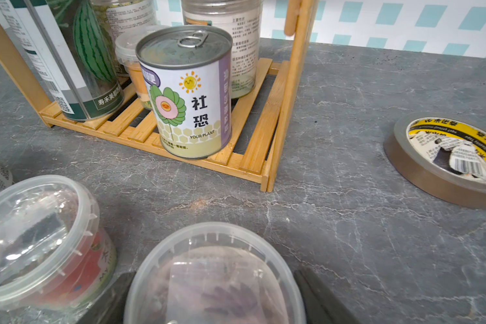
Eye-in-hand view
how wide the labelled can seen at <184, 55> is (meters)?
0.065

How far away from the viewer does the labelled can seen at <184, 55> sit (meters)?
0.163

